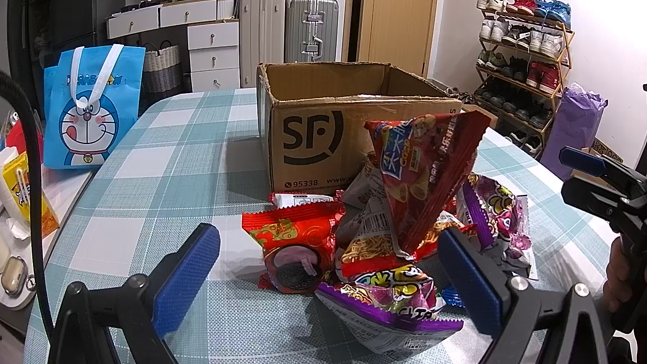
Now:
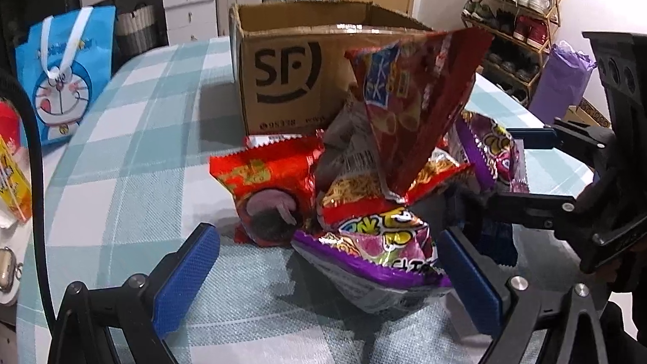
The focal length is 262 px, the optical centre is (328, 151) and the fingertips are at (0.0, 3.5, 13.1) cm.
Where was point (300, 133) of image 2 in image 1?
[322, 194]
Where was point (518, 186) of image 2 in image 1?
[520, 239]
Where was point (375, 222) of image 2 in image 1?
[387, 276]
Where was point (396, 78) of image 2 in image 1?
[409, 154]
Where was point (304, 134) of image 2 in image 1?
[326, 194]
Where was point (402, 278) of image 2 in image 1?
[407, 323]
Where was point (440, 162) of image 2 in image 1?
[446, 224]
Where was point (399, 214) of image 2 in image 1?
[407, 270]
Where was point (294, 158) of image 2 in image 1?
[318, 219]
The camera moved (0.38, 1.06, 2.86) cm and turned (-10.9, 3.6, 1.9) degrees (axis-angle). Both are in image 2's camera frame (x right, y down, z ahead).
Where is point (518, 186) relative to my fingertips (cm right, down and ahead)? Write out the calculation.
Match in image 1: (520, 239)
Lens distortion: too large to triangulate
Depth ≈ 19.1 cm
Right of the camera ≈ 17.3 cm
Down from the camera ≈ 3.2 cm
Offset = (right, down, depth) − fingertips = (17.3, 3.2, 19.1) − (0.0, 3.5, 13.1) = (17.3, -0.3, 6.0) cm
Between the fingers? no
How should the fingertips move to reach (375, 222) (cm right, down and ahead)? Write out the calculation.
Match in image 1: (387, 276)
Lens distortion: too large to triangulate
Depth ≈ 14.5 cm
Right of the camera ≈ 2.8 cm
Down from the camera ≈ 4.1 cm
Offset = (right, down, depth) − fingertips = (2.8, 4.1, 14.5) − (0.0, 3.5, 13.1) = (2.8, 0.6, 1.4) cm
Between the fingers? maybe
